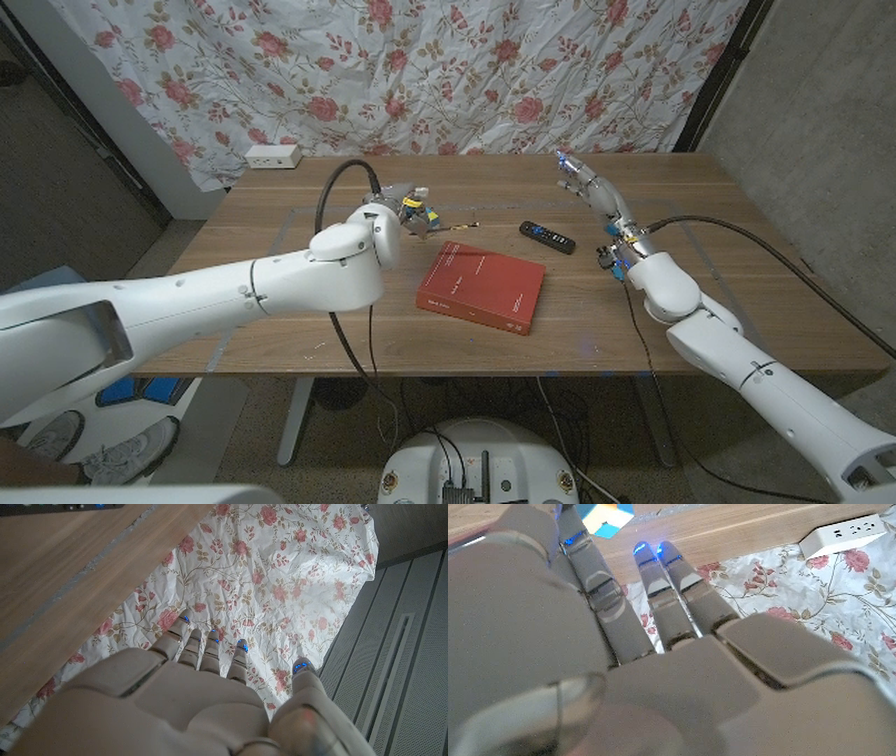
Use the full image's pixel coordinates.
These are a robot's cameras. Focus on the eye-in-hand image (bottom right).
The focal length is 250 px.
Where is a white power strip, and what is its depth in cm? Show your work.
Location: (847, 537)
Edge pixels: (839, 522), (845, 549)
Apparent size = √((845 - 839)² + (549 - 522)²) = 28 px
True size ≈ 5.9 cm
Distance = focal length · true size / apparent size = 250 · 5.9 / 28 = 52.7 cm
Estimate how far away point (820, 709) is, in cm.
5.0
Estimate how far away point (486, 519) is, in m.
0.305
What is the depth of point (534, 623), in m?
0.049
